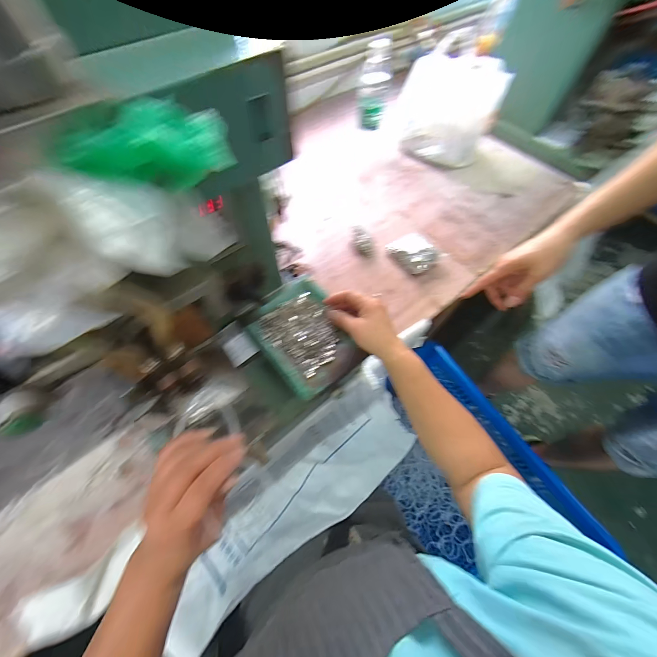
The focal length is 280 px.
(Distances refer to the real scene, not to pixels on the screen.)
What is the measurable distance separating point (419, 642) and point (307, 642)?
0.090m

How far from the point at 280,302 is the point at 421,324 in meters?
0.274

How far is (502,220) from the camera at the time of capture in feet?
2.122

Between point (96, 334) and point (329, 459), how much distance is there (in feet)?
1.732

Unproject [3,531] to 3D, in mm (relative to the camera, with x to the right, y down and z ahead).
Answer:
(-453, 283, 386)

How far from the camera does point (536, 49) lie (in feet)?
2.309

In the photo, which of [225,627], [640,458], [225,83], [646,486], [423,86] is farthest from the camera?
[646,486]

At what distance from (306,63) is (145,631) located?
1.302 m

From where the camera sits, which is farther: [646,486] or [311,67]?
[646,486]

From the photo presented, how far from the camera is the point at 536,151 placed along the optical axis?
2.655ft

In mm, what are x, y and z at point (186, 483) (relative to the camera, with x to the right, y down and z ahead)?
(-113, 124, 221)

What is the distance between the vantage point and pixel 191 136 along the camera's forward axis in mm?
121

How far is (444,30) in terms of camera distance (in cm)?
93.7

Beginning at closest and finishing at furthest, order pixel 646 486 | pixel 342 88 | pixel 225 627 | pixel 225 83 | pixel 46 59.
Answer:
pixel 46 59 < pixel 225 83 < pixel 225 627 < pixel 342 88 < pixel 646 486

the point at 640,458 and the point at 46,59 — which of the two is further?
the point at 640,458

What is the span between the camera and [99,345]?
17.8cm

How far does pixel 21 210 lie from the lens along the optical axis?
0.323ft

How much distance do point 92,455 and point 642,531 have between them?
68.12 inches

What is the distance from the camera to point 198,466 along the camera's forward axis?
0.227 metres

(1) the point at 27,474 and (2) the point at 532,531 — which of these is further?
(1) the point at 27,474

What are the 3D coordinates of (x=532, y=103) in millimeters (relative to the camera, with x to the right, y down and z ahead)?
(562, -620, 764)

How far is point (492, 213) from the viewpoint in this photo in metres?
0.669

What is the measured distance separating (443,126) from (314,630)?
961 mm
